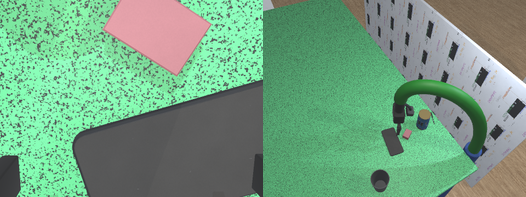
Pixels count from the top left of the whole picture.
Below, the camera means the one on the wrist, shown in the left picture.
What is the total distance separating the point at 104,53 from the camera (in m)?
0.186

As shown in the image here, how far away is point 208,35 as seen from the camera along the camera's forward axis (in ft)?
0.617

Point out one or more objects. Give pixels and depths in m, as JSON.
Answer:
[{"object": "phone", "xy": [189, 145], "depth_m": 0.195}, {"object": "block", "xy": [158, 30], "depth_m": 0.161}]

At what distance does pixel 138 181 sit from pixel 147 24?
0.105m

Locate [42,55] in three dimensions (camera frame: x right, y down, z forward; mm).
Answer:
(-57, -28, 183)

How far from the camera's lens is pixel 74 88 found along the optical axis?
7.46 inches

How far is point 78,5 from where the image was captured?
178 millimetres

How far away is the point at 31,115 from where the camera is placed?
7.54 inches

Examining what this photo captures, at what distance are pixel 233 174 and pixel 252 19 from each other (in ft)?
0.338

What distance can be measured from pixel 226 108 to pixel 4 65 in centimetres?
14.5

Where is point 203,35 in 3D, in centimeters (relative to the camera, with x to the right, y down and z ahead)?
(4.0, -3.5, 16.4)

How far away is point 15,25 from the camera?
178 mm

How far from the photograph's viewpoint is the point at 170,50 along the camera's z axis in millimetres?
164

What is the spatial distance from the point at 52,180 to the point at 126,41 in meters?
0.112

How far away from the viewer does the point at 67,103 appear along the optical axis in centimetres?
19.1
